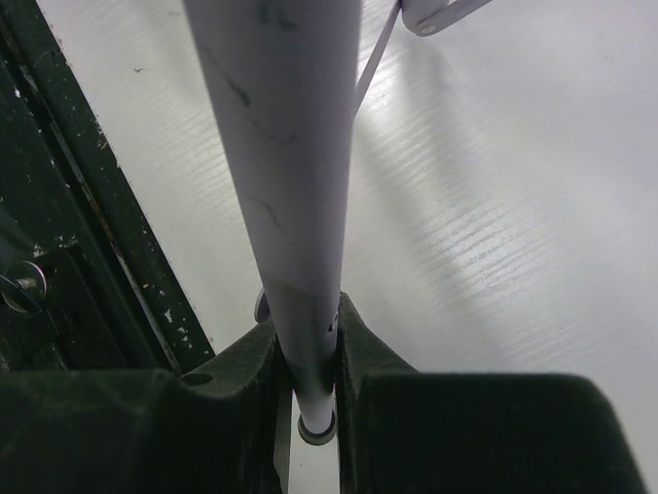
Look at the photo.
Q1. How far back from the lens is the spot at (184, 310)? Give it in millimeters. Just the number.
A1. 229

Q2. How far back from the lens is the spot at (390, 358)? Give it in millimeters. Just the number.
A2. 86

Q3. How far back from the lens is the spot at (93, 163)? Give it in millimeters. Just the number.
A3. 234

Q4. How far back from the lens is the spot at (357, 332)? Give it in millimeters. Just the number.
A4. 103

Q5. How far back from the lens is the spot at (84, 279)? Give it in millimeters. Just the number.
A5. 230

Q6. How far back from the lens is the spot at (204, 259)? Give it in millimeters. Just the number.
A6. 221

